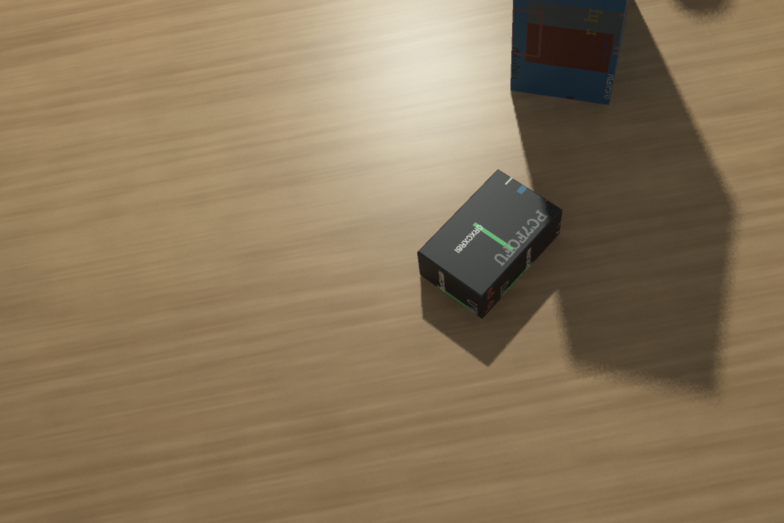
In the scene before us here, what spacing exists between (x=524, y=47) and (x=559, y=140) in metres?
0.061

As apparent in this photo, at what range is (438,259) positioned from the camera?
514 mm

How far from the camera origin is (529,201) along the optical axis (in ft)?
1.734

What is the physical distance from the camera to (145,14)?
2.202 feet

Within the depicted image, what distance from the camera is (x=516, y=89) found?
602mm

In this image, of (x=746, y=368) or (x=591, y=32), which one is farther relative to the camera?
(x=591, y=32)

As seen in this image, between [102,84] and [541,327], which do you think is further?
[102,84]

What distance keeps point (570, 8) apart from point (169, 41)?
286mm

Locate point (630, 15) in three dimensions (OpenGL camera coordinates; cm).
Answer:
(16.1, 16.5, -62.9)

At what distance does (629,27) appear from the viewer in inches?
24.57

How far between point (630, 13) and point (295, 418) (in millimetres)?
353

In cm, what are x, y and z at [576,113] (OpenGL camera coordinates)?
(11.6, 9.3, -59.1)

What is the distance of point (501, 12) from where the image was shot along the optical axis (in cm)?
64.1

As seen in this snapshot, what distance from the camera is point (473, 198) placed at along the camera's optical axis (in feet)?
1.749

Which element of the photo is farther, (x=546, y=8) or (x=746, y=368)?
(x=546, y=8)

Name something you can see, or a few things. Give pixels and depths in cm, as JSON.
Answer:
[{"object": "box", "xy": [489, 243], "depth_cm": 51.7}]

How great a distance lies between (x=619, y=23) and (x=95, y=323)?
34.6 cm

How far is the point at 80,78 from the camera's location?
645mm
